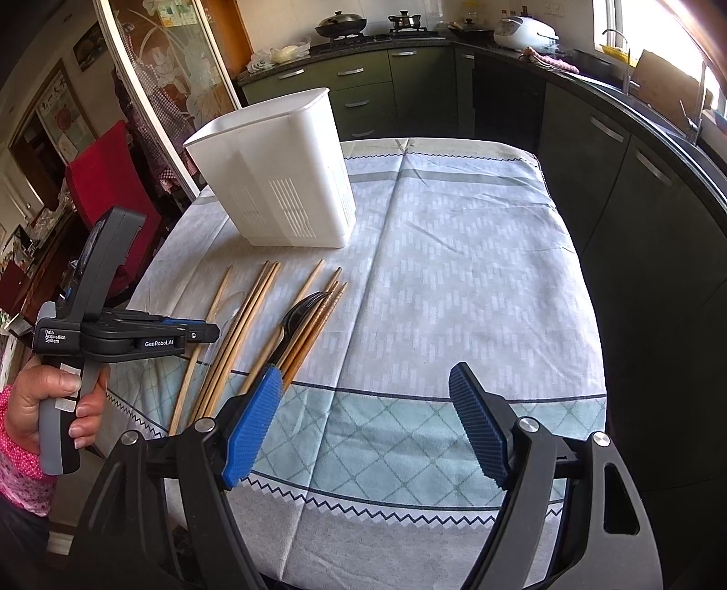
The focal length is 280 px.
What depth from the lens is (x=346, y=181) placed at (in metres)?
0.265

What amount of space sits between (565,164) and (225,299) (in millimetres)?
1012

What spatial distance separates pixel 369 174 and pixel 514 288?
0.250m

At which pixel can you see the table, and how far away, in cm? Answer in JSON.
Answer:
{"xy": [454, 253], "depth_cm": 26.5}

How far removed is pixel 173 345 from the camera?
0.558 feet

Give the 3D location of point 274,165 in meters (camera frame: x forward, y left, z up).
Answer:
(0.210, 0.073, 0.113)

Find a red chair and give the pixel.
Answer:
(108,181)

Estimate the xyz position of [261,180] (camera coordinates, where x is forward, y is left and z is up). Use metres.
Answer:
(0.228, 0.091, 0.108)

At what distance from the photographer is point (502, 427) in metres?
0.073

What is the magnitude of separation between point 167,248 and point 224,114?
1179 mm

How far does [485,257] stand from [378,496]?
0.758 feet

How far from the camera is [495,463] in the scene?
6.9cm

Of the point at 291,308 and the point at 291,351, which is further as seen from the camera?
the point at 291,308

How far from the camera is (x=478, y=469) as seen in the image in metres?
0.159

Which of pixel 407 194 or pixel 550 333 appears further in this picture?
pixel 407 194

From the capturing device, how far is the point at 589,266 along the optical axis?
26.81 inches

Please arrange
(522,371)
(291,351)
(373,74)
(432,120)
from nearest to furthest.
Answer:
(522,371) → (291,351) → (373,74) → (432,120)

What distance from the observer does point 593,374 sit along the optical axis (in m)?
0.171

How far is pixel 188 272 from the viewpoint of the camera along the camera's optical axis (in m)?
0.332
